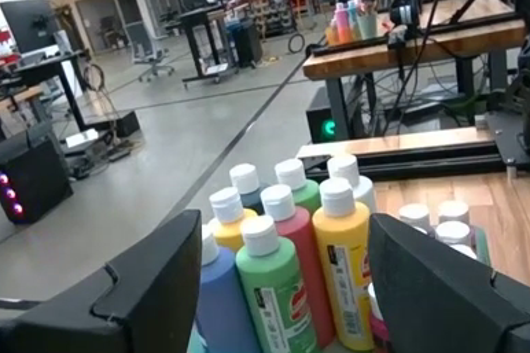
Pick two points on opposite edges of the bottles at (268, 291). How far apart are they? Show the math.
Actual size ~ 4.8 cm
Edges: (246, 298), (304, 282)
Size in the image = sqrt((304 - 246)**2 + (298 - 282)**2) = 60 px
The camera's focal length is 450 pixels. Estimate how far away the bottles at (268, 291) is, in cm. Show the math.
Depth = focal length * actual size / size in the image = 450 * 4.8 / 60 = 36.0 cm
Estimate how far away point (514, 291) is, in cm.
6.8
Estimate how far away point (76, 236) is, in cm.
271.8
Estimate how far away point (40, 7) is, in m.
3.585
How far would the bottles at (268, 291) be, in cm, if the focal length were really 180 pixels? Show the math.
Depth = focal length * actual size / size in the image = 180 * 4.8 / 60 = 14.4 cm
